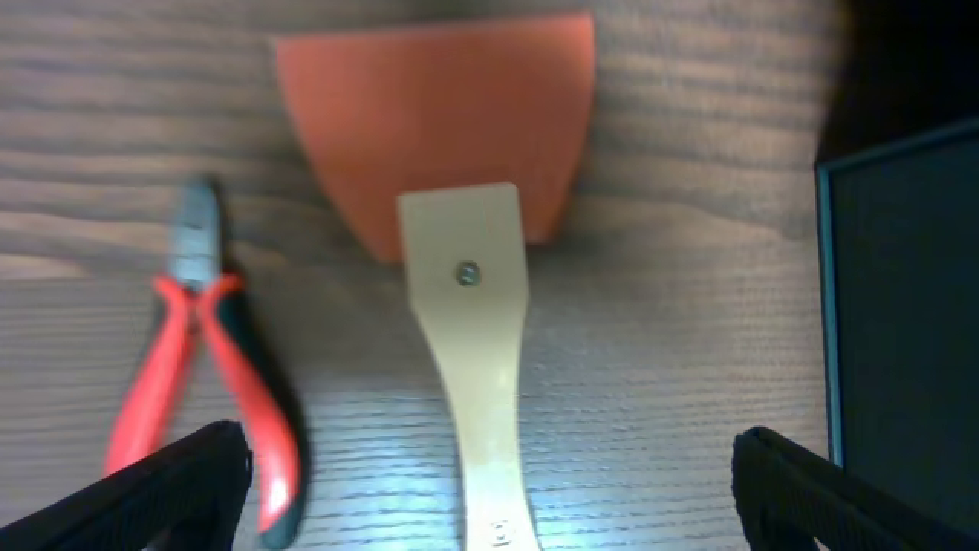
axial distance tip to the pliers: 56 millimetres
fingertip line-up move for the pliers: 85 millimetres to the left, then 5 millimetres up
